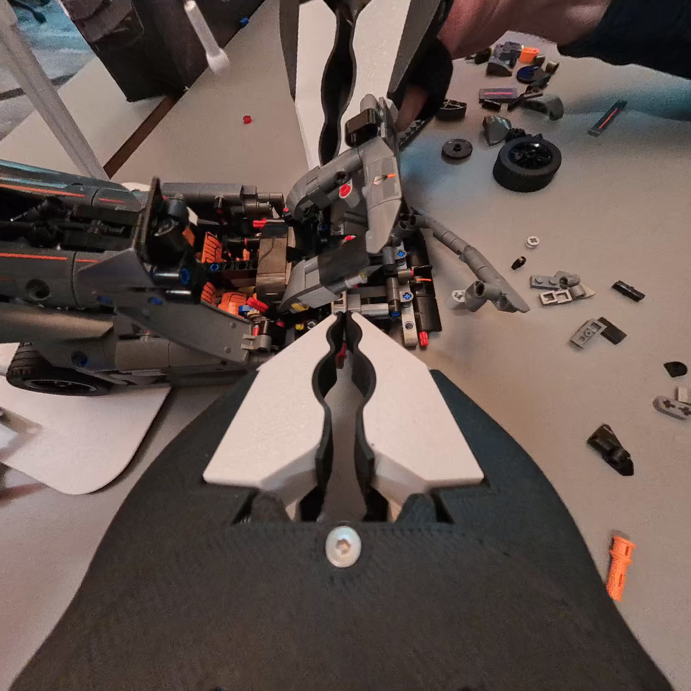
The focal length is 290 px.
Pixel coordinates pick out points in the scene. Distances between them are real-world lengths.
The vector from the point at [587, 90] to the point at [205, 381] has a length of 0.393 m.
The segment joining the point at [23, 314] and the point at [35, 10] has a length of 4.153 m.
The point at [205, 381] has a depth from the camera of 0.172 m.
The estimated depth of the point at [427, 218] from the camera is 0.189 m.
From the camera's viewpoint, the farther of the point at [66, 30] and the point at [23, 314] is the point at [66, 30].
